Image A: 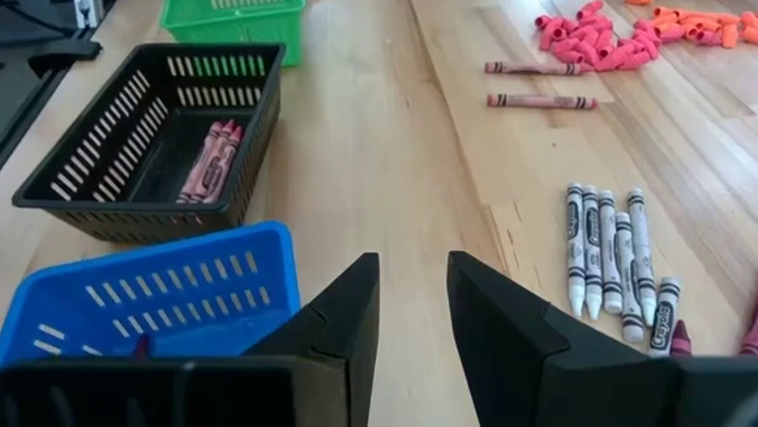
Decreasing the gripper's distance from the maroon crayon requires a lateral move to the right.
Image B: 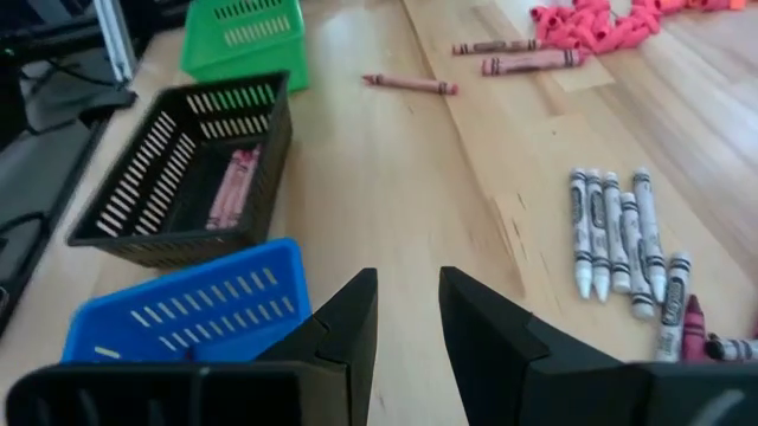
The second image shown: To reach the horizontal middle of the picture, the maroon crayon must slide left.
